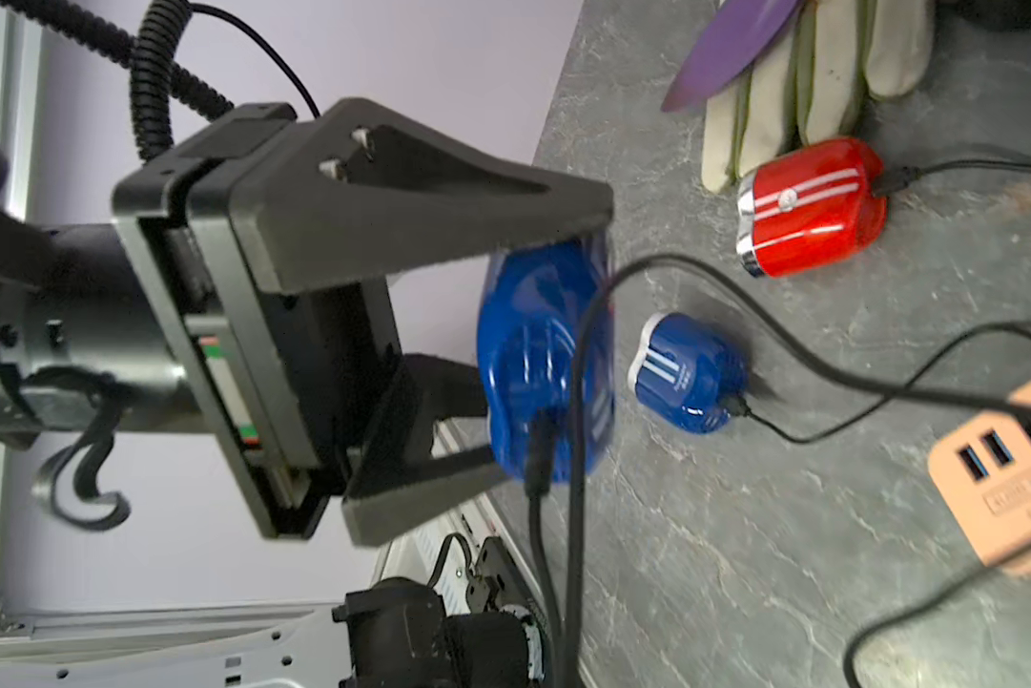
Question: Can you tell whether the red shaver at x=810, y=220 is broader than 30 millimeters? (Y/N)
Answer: Y.

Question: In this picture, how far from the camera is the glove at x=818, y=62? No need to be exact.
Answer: Looks like 33 centimeters.

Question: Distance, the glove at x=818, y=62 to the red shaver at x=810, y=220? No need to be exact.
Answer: The distance is about 9 centimeters.

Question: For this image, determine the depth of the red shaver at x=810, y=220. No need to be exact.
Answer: About 30 centimeters.

